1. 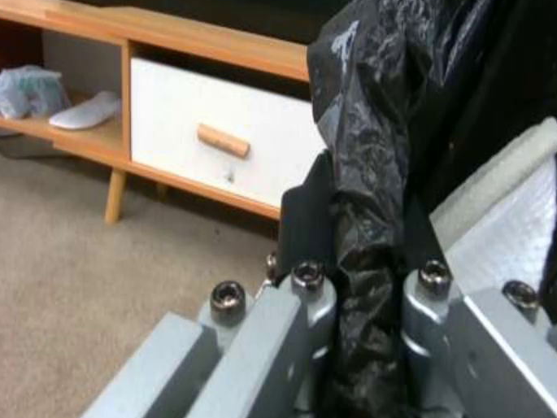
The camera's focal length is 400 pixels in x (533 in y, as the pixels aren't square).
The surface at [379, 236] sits 9.7 centimetres from the camera.
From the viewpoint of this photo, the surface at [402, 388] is 9.0 centimetres away.
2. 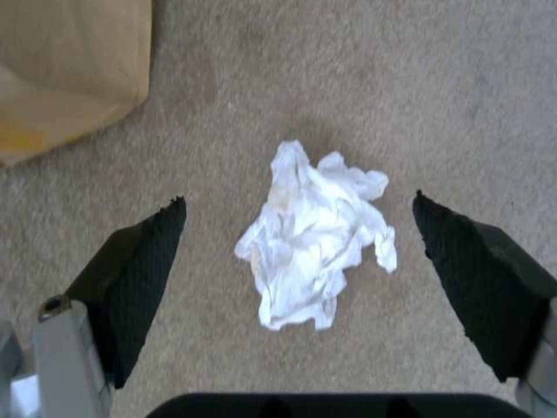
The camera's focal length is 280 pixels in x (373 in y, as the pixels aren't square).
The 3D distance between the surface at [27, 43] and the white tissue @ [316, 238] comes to 15.3 centimetres.
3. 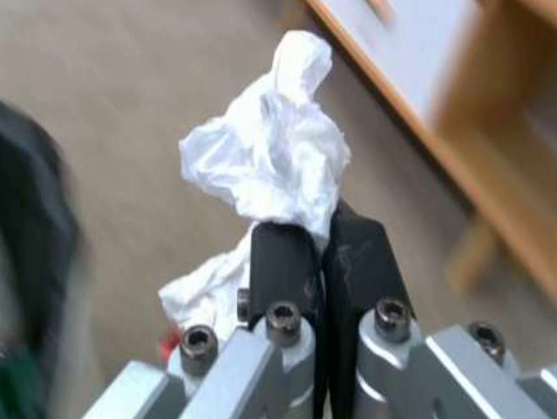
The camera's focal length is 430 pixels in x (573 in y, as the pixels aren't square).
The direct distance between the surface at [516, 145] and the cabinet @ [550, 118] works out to 8.0 centimetres.
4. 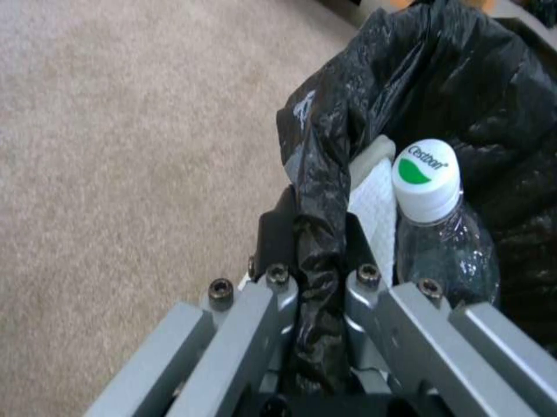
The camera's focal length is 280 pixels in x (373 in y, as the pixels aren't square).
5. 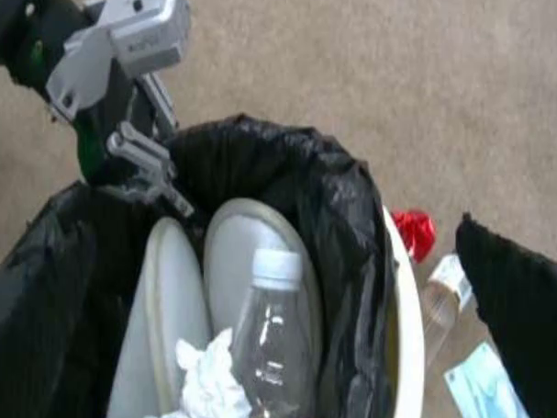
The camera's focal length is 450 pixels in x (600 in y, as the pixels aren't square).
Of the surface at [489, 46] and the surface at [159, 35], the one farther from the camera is the surface at [489, 46].
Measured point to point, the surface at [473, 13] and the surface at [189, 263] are 76.6 centimetres apart.
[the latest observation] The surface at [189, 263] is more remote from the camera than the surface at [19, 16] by 7.9 centimetres.
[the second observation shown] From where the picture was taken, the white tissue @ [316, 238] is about 17.6 centimetres away.
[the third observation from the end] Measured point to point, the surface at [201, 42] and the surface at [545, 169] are 85.9 centimetres apart.
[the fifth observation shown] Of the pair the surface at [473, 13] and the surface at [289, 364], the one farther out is the surface at [473, 13].
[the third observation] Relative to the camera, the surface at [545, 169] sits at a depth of 84.8 centimetres.
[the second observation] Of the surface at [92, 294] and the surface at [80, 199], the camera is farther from the surface at [80, 199].
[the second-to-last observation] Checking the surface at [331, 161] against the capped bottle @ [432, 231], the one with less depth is the surface at [331, 161].
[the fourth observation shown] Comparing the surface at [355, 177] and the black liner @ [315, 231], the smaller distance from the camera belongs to the black liner @ [315, 231].
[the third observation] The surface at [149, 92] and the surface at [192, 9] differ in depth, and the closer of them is the surface at [149, 92].
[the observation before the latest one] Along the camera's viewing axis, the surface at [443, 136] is 17.5 centimetres out.
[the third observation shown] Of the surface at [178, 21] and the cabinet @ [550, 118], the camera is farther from the surface at [178, 21].
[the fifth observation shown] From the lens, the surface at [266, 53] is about 68.3 centimetres away.
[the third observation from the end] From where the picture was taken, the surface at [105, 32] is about 106.9 centimetres away.
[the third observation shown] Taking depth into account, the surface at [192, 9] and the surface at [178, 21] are 8.8 centimetres apart.
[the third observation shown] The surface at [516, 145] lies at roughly 86.2 centimetres from the camera.
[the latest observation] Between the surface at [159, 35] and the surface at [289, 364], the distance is 15.8 centimetres.
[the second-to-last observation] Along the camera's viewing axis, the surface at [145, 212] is 39.3 centimetres out.
